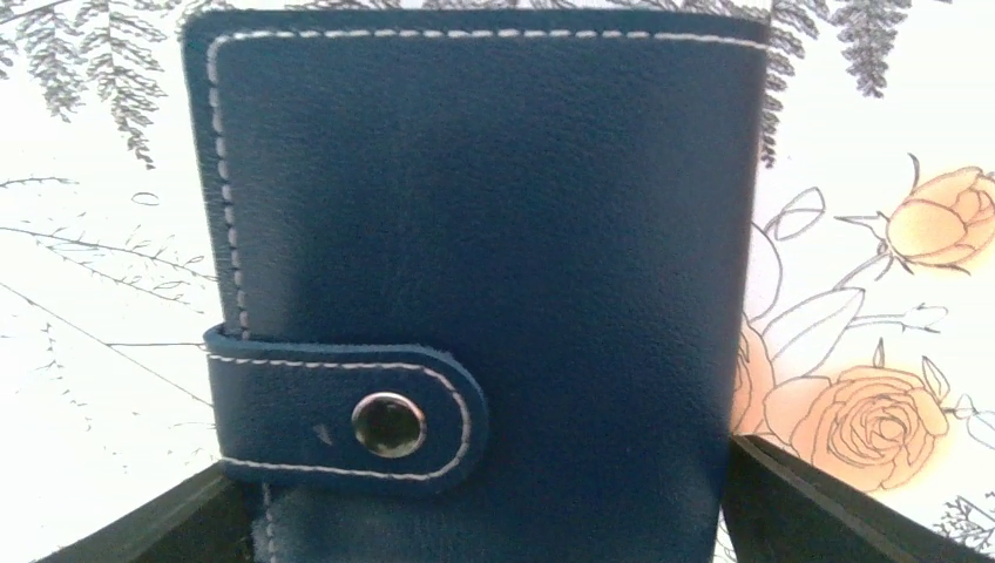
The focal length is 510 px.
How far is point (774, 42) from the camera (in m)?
0.08
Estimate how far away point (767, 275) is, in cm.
8.7
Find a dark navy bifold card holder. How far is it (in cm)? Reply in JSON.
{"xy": [478, 169], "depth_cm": 6.2}
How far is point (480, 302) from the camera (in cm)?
6.5
